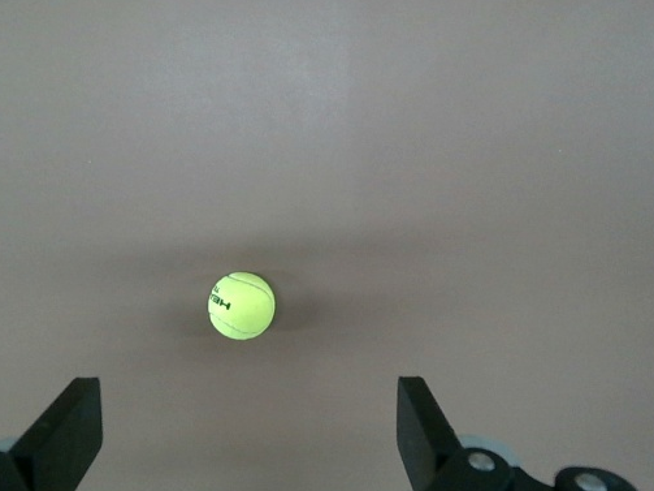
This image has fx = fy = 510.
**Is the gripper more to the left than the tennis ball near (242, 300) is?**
Nope.

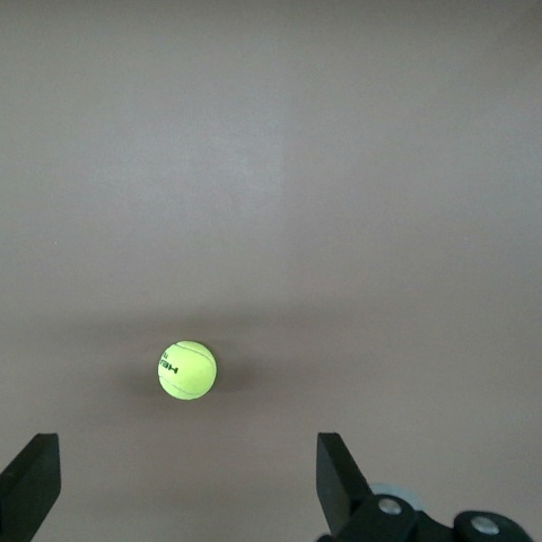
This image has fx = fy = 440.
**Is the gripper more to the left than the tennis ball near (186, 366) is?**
Nope.

